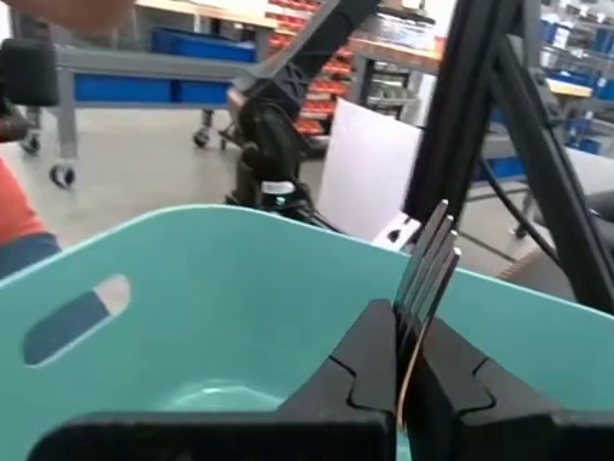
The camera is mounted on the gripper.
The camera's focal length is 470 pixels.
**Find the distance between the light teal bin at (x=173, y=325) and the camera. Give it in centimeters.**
26.1

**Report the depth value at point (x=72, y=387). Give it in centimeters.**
21.3

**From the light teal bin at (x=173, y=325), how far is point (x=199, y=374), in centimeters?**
4.1

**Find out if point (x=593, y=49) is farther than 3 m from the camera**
Yes

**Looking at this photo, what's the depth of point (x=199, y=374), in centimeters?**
28.2

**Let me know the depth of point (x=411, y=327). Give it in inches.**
3.4

